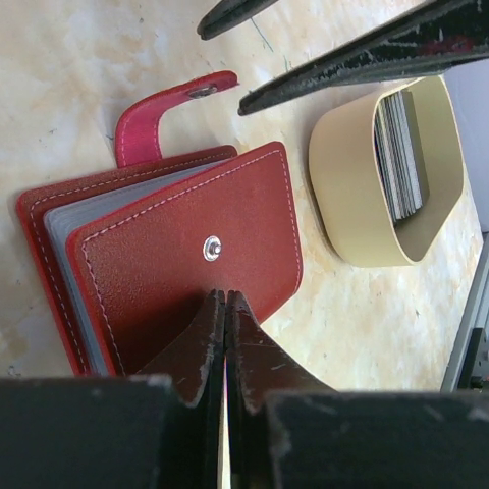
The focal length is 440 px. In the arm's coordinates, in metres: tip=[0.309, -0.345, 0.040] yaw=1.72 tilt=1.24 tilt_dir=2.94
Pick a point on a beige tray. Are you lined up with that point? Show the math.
Beige tray: pixel (372, 243)
Spot straight below the gripper: (169, 306)
Error right in the image ~ 0.118 m
Error up in the image ~ 0.041 m
Image right, in the arm's axes = (cos(yaw), sin(yaw)) = (cos(1.72), sin(1.72)) = (-0.149, 0.989)
Image up, in the arm's axes = (-sin(yaw), cos(yaw)) = (-0.989, -0.149)
Move = error right * image right + error up * image up = 0.118 * (-0.149, 0.989) + 0.041 * (-0.989, -0.149) = (-0.058, 0.111) m
Goal = tip + move = (0.309, -0.345) + (-0.058, 0.111) = (0.251, -0.234) m
Distance to move = sqrt((-0.058)**2 + 0.111**2) = 0.125 m
Lined up (within 0.02 m)? 0.125 >= 0.02, so no
